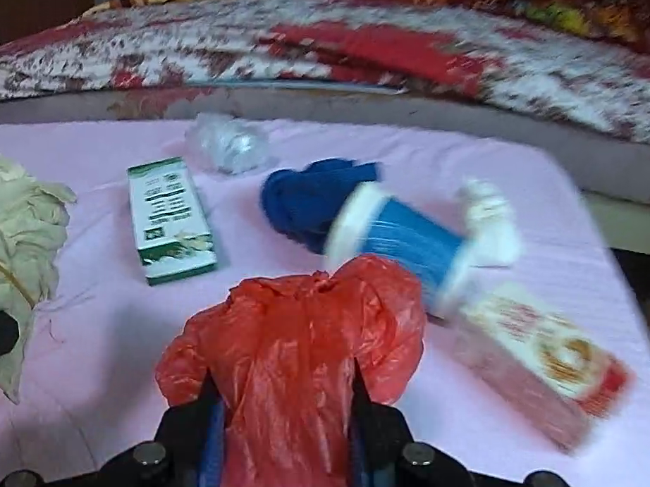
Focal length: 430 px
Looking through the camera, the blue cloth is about 0.306 m away.
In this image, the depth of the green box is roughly 0.311 m.
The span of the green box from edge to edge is 0.056 m.
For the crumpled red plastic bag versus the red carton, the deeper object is the red carton.
